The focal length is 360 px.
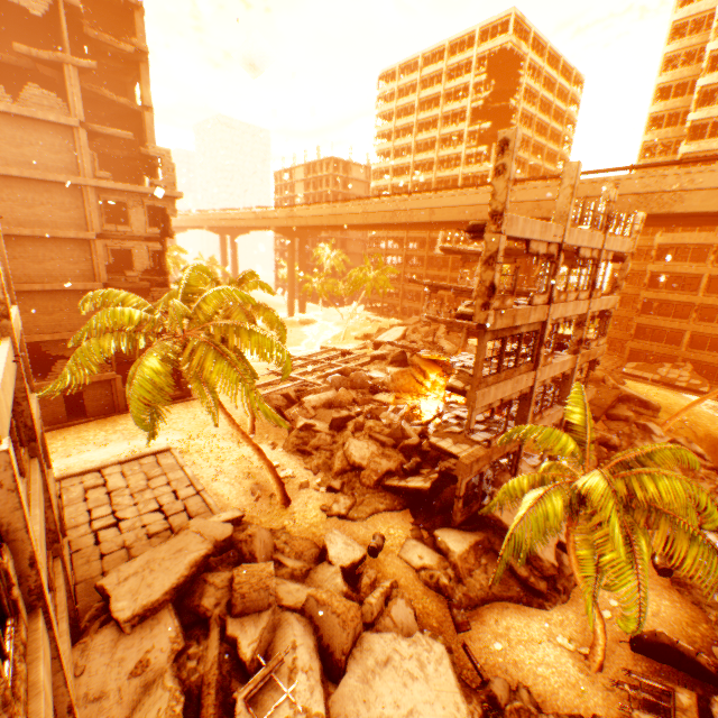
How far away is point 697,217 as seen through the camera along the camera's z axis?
91.0 ft

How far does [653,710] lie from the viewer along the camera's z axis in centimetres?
1027

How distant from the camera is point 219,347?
551 inches

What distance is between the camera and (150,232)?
2473cm

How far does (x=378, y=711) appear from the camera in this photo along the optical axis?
897cm

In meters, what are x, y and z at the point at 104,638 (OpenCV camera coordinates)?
(-6.75, 7.44, 9.54)

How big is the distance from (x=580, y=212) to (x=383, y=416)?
53.9ft

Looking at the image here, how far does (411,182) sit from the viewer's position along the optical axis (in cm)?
6122

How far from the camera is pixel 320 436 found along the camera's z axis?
856 inches

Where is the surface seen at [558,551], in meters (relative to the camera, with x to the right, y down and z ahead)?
(7.84, 7.57, 14.13)

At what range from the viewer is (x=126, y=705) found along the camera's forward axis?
333 inches

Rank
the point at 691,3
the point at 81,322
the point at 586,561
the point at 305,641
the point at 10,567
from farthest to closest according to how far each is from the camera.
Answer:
the point at 691,3, the point at 81,322, the point at 305,641, the point at 586,561, the point at 10,567

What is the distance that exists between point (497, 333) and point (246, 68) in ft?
36.7

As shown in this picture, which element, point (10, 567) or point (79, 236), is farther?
point (79, 236)

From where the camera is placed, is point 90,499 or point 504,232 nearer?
point 504,232

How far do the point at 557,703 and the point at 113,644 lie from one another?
41.1 feet

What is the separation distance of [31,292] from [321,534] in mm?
22378

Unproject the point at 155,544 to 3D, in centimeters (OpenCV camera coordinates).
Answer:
(-817, 745, 1440)

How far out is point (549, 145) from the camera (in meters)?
58.9

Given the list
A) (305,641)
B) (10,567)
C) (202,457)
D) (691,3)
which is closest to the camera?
(10,567)

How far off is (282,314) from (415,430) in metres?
59.5

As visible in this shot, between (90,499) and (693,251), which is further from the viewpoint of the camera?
(693,251)

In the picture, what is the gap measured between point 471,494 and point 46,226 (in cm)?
2803
